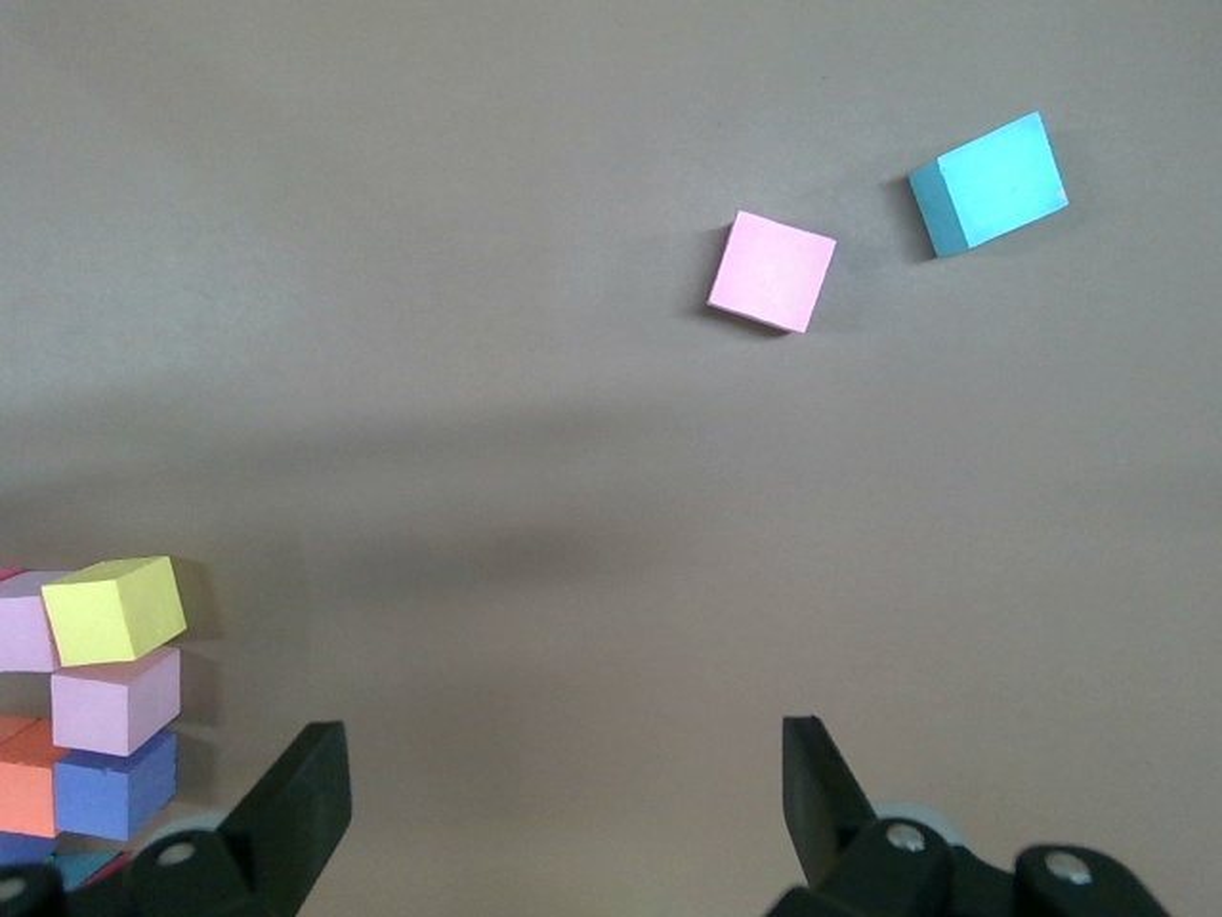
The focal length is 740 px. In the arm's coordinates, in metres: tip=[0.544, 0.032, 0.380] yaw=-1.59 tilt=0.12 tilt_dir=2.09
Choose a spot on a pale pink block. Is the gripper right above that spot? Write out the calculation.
Pale pink block: at (774, 262)
Where the gripper would land: (649, 450)
Error right in the image ≈ 0.080 m
Error up in the image ≈ 0.126 m
Image right, in the arm's axes = (cos(yaw), sin(yaw)) = (cos(-1.59), sin(-1.59)) = (-0.019, -1.000)
Image up, in the arm's axes = (-sin(yaw), cos(yaw)) = (1.000, -0.019)
Move = error right × image right + error up × image up = 0.080 × (-0.019, -1.000) + 0.126 × (1.000, -0.019) = (0.124, -0.082) m
New position = tip + move = (0.544, 0.032) + (0.124, -0.082) = (0.668, -0.050) m
Length of the move = √(0.124² + (-0.082)²) = 0.149 m
Lined up (within 0.02 m)? 0.149 ≥ 0.02, so no
